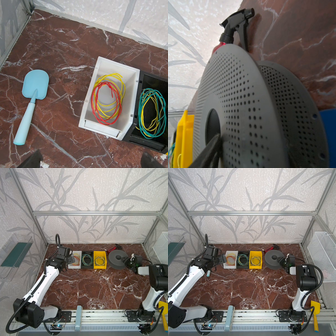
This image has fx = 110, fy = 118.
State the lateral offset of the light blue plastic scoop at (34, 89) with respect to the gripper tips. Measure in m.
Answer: 0.159 m left.
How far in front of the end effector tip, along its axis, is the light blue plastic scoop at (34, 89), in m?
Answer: Approximately 0.235 m.
